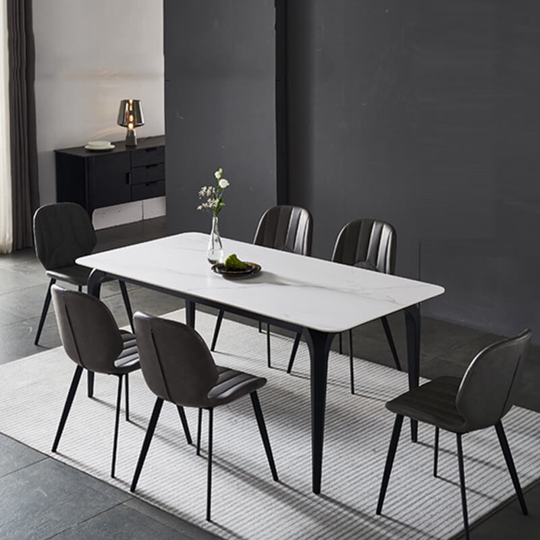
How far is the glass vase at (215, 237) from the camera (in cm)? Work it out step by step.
Opposite edges: (213, 216), (216, 264)
True size ≈ 23.2 cm
Size in pixels = √((216 - 213)² + (264 - 216)²) = 48 px
Focal length ≈ 910 px
Distance from the camera = focal length · true size / size in pixels = 910 · 23.2 / 48 = 439.8 cm
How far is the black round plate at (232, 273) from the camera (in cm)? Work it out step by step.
Opposite edges: (211, 269), (261, 267)
True size ≈ 23.0 cm
Size in pixels = √((261 - 211)² + (269 - 267)²) = 50 px
Distance from the camera = focal length · true size / size in pixels = 910 · 23.0 / 50 = 418.6 cm
